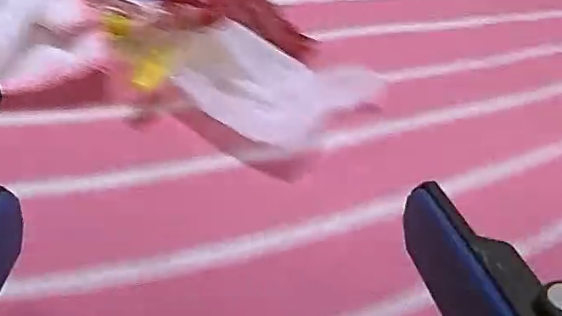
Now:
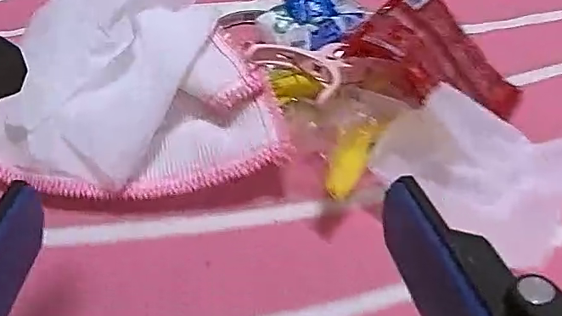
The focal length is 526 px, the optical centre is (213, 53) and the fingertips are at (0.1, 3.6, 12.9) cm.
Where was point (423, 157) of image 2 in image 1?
[212, 73]
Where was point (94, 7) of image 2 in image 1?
out of view
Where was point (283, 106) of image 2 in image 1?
[113, 40]
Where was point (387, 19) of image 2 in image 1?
out of view
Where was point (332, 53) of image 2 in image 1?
[155, 5]
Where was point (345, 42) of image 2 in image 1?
out of view
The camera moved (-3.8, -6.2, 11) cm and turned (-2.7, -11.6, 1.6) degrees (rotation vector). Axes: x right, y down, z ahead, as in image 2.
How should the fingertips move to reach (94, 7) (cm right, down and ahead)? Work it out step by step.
Match in image 1: out of view, so can't triangulate
Estimated depth ≈ 32.5 cm
Right of the camera ≈ -7.5 cm
Down from the camera ≈ -2.9 cm
Offset = (right, down, depth) - fingertips = (-7.5, -2.9, 32.5) - (0.1, 3.6, 12.9) = (-7.6, -6.5, 19.6) cm
Between the fingers? no
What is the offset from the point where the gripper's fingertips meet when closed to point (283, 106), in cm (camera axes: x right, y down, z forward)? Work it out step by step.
Match in image 1: (113, 40)
Lens distortion: small
Corrected for the turn = (113, 40) rotated by (2.7, 11.6, -1.6) degrees = (220, 17)
Parallax in y = 17 - 106 = -89 px
Pixels from centre = 17 - 53 = -36 px
Depth = (focal length × move down - pixels from centre × move ahead) / parallax = (526 × (-6.2) - (-36) × 11) / (-89) = (-3261.2 - (-396)) / (-89) = -2865.2 / (-89) = 32.2 cm
Right of the camera = (x - centre x) × depth / focal length = (283 - 213) × 32.2 / 526 = 4.3 cm
Down from the camera = (y - centre y) × depth / focal length = (106 - 53) × 32.2 / 526 = 3.2 cm
Offset = (right, down, depth) - fingertips = (4.3, 3.2, 32.2) - (0.1, 3.6, 12.9) = (4.2, -0.4, 19.3) cm
Between the fingers? no
